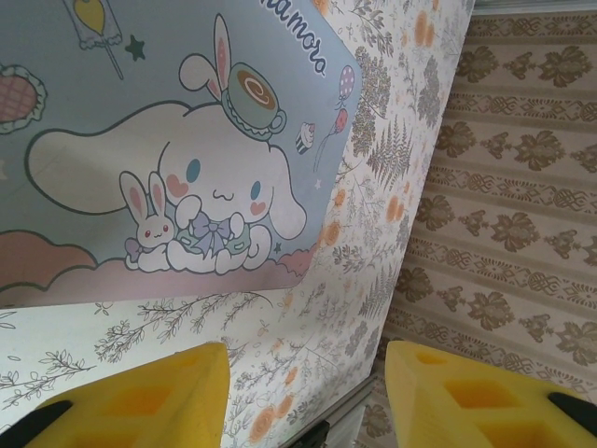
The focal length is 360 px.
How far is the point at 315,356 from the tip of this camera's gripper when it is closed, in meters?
0.369

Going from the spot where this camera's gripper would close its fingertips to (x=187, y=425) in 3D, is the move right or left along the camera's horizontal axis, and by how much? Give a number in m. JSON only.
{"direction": "left", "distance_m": 0.022}

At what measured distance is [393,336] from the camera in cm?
70.1

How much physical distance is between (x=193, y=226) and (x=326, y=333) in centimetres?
35.4

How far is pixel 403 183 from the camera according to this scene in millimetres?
550

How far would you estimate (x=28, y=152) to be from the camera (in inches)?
3.28

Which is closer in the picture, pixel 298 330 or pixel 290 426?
pixel 298 330

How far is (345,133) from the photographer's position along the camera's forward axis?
20.5 cm

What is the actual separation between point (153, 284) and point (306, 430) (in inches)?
17.28

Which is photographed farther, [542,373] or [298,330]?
[542,373]

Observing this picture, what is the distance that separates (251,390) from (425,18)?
481mm

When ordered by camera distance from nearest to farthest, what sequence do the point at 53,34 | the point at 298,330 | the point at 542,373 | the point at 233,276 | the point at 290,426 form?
the point at 53,34
the point at 233,276
the point at 298,330
the point at 290,426
the point at 542,373

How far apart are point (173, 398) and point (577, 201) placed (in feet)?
2.255

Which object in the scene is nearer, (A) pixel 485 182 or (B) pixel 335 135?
(B) pixel 335 135

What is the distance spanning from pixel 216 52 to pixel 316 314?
0.337m

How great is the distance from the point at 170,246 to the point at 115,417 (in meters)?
0.071

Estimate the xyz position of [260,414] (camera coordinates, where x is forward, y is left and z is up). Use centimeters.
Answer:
(36.6, 4.2, -19.2)

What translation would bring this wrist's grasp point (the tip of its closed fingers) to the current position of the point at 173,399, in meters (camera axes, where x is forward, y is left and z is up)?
(-0.029, 0.025, 0.003)

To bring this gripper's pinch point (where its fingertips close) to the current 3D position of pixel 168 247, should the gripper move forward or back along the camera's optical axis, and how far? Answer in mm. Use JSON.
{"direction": "forward", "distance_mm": 30}

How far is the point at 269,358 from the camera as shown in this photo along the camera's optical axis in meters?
0.349

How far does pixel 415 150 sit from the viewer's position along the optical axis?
557mm

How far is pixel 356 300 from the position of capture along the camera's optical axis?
1.675ft

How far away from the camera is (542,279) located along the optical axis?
1.922 feet

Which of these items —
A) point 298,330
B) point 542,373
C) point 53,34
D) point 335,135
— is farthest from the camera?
point 542,373

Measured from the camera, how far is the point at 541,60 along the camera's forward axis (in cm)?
61.2

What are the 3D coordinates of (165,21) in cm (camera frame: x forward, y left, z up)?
(10.1, 3.8, 5.7)

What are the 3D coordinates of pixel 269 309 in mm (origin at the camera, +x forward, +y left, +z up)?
(328, 29, -76)
